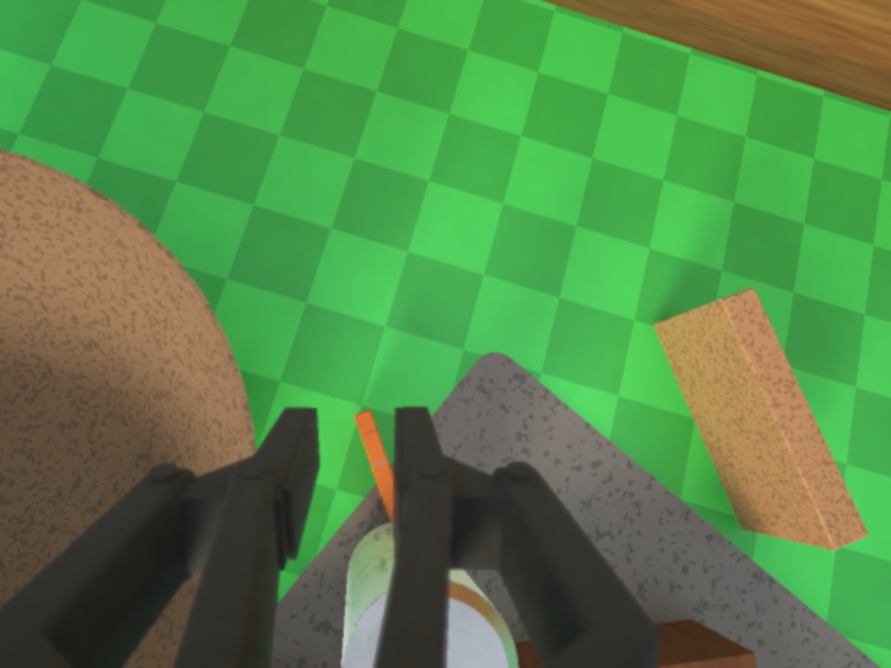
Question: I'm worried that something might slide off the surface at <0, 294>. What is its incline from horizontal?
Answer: 50 deg

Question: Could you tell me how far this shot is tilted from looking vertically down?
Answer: 14 deg

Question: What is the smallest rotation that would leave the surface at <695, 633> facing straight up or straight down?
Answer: 90 deg

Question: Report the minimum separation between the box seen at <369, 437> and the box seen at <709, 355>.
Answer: 173 millimeters

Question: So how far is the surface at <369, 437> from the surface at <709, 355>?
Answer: 179 millimeters

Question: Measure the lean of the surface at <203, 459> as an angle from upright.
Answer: 38 deg

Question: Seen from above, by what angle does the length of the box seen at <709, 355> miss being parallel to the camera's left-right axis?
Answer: 69 deg

